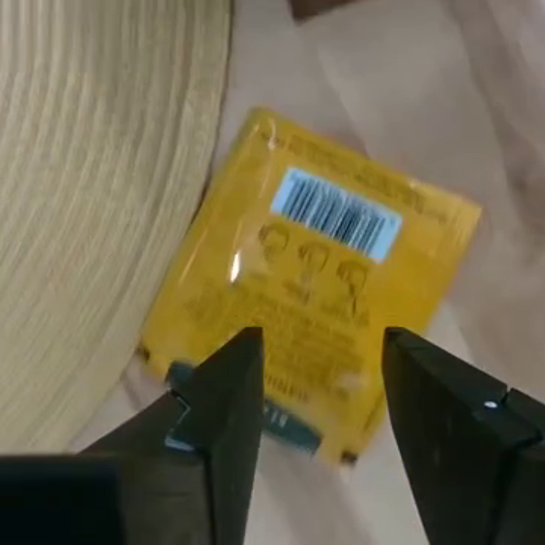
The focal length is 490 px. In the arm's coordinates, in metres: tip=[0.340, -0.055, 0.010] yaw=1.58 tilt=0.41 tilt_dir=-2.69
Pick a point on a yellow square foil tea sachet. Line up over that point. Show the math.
Yellow square foil tea sachet: pixel (321, 255)
Going straight down, the gripper lands at: (339, 347)
Error right in the image ≈ -0.005 m
Error up in the image ≈ 0.023 m
Image right, in the arm's axes = (cos(yaw), sin(yaw)) = (cos(1.58), sin(1.58)) = (-0.009, 1.000)
Image up, in the arm's axes = (-sin(yaw), cos(yaw)) = (-1.000, -0.009)
Move = error right · image right + error up · image up = -0.005 · (-0.009, 1.000) + 0.023 · (-1.000, -0.009) = (-0.023, -0.005) m
Target = tip + move = (0.340, -0.055) + (-0.023, -0.005) = (0.317, -0.060) m
Length of the move = √((-0.023)² + (-0.005)²) = 0.024 m
Lined up already (within 0.02 m)? 0.024 ≥ 0.02, so no
